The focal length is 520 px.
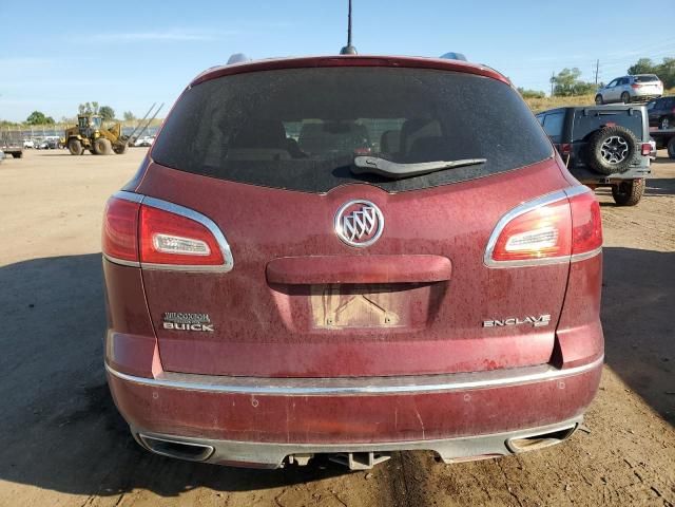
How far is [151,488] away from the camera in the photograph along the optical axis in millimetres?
2371

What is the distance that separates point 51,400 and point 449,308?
262 centimetres

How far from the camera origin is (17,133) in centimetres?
7994

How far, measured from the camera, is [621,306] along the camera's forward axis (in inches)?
183

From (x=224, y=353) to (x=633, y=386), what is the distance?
2712 mm

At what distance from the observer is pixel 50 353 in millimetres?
3812

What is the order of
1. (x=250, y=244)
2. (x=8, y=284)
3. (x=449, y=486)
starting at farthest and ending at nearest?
1. (x=8, y=284)
2. (x=449, y=486)
3. (x=250, y=244)

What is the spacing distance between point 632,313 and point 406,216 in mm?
3623

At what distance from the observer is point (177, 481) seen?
2.43m

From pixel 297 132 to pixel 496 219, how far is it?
0.87 m

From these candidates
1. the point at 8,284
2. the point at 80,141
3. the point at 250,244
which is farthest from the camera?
the point at 80,141

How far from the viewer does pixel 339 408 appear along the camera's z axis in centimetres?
177

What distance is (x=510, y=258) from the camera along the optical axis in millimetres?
1809

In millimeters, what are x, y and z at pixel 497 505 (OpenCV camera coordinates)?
(678, 1067, 2225)

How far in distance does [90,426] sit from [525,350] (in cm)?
237

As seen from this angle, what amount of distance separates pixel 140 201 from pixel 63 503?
4.71 ft

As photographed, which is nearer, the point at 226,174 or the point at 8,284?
the point at 226,174

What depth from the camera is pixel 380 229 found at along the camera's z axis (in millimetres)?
1751

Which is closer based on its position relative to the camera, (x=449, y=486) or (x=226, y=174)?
(x=226, y=174)

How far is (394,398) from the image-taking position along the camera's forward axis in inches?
69.3

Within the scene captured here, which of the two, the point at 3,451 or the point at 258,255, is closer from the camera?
the point at 258,255

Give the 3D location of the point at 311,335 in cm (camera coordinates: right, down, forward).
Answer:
(-9, 28, 180)

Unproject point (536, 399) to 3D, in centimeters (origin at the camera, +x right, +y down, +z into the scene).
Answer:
(69, 51, 183)
